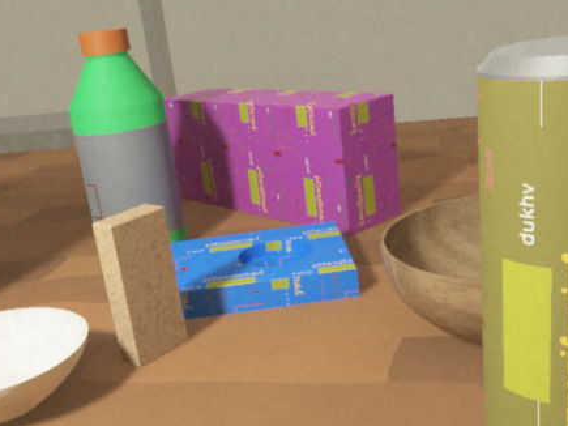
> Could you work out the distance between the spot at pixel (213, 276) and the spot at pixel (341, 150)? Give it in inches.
4.9
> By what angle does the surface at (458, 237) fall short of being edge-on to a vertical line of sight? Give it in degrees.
26
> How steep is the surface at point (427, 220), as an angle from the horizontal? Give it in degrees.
85
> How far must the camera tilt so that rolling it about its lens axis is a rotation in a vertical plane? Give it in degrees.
16
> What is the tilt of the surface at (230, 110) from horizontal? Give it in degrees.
89
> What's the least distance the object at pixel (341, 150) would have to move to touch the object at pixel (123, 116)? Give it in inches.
2.3
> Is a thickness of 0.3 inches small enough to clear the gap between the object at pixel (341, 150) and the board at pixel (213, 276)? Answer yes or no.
yes
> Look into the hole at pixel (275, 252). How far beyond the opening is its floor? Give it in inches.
0.3
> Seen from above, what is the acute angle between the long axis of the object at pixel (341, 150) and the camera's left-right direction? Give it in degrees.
49
